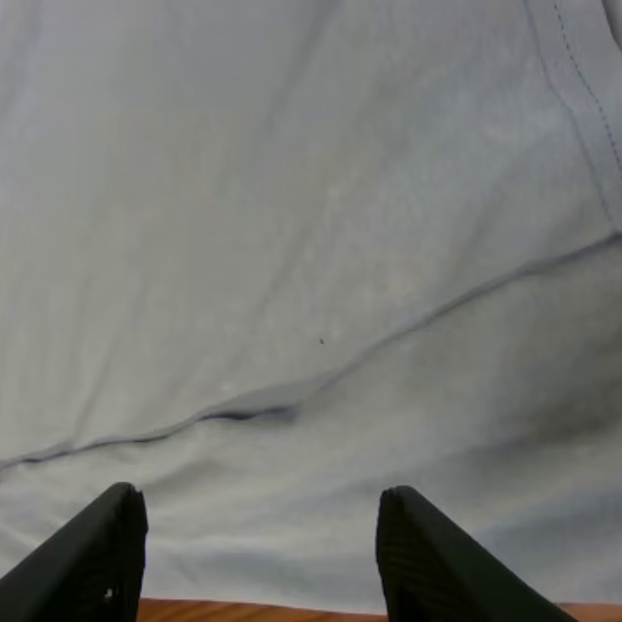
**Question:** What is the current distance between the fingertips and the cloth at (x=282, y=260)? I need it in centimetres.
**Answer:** I estimate 12.8 cm.

